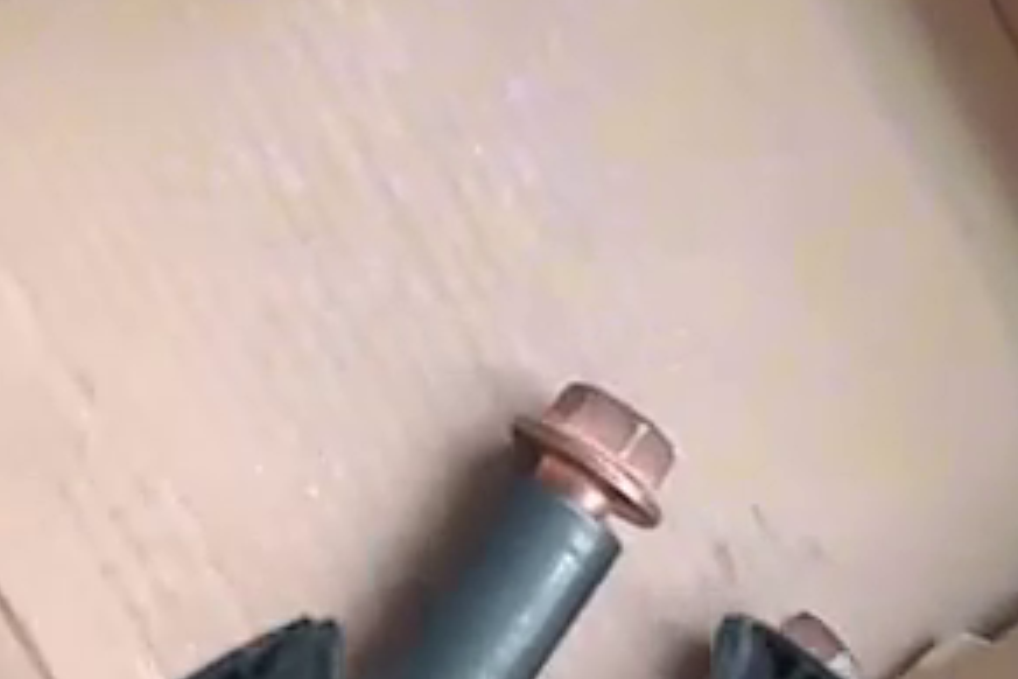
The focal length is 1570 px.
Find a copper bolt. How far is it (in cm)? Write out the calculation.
Pixel: (596, 453)
Endpoints: (541, 416), (657, 488)
Span in pixels = √((657 − 541)² + (488 − 416)²) = 137 px
Physical span ≈ 1.6 cm
Depth = focal length × physical span / span in pixels = 1570 × 1.6 / 137 = 18.3 cm
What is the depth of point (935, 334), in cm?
21.4
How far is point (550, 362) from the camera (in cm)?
19.9
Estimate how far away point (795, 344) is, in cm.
20.9
